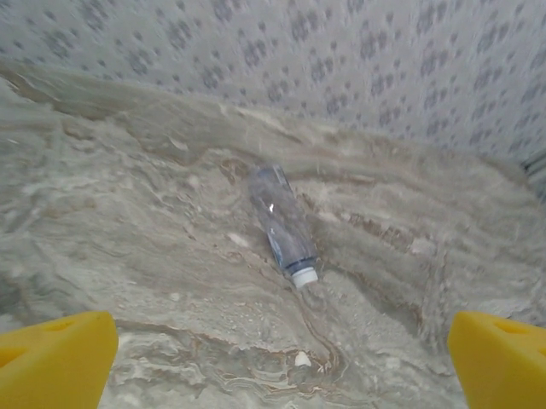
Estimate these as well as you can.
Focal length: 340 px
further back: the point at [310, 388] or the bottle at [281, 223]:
the bottle at [281, 223]
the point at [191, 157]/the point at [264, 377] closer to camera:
the point at [264, 377]
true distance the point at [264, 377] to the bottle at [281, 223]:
0.196 m
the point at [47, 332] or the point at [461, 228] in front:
the point at [47, 332]
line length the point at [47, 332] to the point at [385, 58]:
0.586 m
